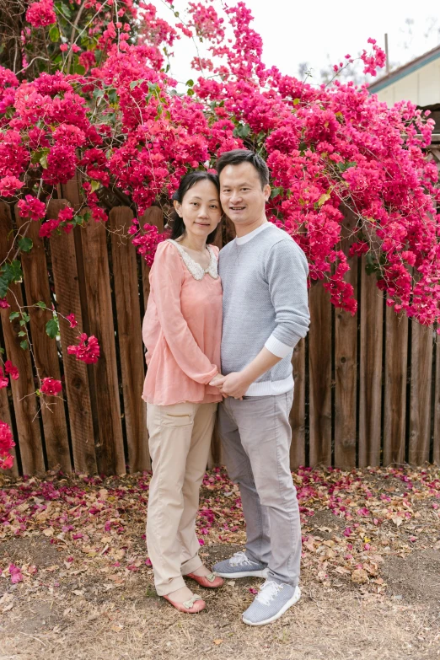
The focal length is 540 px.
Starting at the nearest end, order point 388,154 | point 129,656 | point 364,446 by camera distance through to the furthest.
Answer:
1. point 129,656
2. point 388,154
3. point 364,446

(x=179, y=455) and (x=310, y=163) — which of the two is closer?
(x=179, y=455)

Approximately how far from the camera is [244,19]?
4.10 metres

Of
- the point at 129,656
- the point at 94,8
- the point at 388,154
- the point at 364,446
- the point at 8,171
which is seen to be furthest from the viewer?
the point at 94,8

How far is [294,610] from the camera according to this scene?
2.50 meters

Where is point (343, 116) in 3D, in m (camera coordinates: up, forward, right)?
(1.28, 3.26, 0.74)

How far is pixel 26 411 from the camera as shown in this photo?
11.6ft

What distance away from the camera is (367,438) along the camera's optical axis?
3836mm

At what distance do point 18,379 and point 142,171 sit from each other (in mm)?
1578

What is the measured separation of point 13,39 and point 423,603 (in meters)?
4.67

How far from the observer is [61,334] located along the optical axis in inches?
134

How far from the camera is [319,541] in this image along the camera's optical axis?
3.04 m

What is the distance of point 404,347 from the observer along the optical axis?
3730 millimetres

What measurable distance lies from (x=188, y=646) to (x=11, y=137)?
8.16ft

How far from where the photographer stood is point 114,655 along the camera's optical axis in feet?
7.34

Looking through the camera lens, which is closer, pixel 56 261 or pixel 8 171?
pixel 8 171

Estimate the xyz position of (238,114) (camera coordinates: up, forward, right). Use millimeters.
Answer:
(1273, 3207, 107)

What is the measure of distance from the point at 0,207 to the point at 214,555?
2.35 metres

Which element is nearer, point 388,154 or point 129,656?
point 129,656

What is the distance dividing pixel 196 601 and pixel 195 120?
2.40m

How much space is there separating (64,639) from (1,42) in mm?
4118

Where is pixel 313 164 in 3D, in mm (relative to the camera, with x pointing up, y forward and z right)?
(914, 3006, 515)

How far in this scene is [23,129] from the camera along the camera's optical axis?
2840mm
